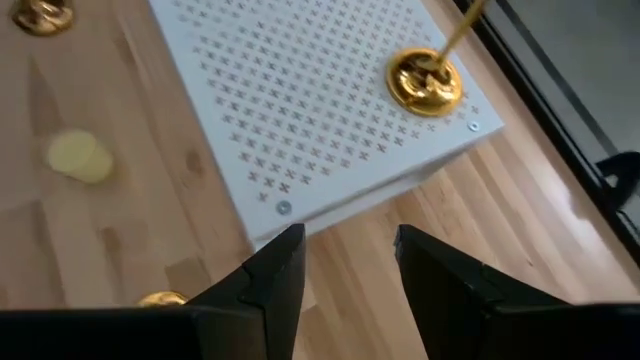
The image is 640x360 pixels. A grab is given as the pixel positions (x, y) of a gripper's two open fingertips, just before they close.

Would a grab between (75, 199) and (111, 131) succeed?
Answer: Yes

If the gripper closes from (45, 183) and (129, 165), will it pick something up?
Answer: Yes

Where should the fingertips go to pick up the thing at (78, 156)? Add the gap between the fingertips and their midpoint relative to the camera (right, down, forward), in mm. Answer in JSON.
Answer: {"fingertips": [[61, 186], [111, 139]], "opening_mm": 68, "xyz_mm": [-256, -21, 346]}

